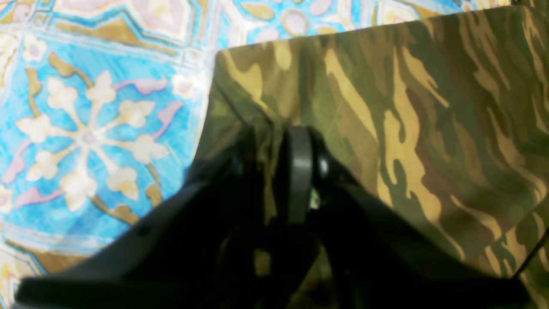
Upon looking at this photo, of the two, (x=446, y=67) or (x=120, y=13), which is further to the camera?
(x=446, y=67)

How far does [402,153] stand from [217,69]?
127mm

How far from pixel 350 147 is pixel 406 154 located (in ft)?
0.14

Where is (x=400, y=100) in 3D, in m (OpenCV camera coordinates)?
(0.082, -0.039, 0.157)

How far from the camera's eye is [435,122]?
16.1cm

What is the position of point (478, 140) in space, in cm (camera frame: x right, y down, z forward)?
(14.2, -1.2, 16.5)

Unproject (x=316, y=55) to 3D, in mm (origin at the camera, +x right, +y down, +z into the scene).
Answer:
(23, -64, 145)

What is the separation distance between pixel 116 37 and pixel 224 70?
0.178 feet

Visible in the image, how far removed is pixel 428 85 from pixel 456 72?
2.6cm

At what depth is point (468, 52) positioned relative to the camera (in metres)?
0.17

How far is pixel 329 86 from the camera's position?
146mm

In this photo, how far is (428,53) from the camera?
0.538 ft

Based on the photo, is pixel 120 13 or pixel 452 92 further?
pixel 452 92

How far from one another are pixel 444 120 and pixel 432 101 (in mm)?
15

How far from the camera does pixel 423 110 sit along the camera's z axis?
160 mm

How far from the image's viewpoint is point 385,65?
6.17 inches

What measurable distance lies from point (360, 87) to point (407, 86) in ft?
0.12

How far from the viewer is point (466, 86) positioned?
16.7cm

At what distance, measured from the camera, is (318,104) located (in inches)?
5.64

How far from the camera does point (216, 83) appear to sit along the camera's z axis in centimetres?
12.7

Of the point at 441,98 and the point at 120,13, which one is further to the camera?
the point at 441,98
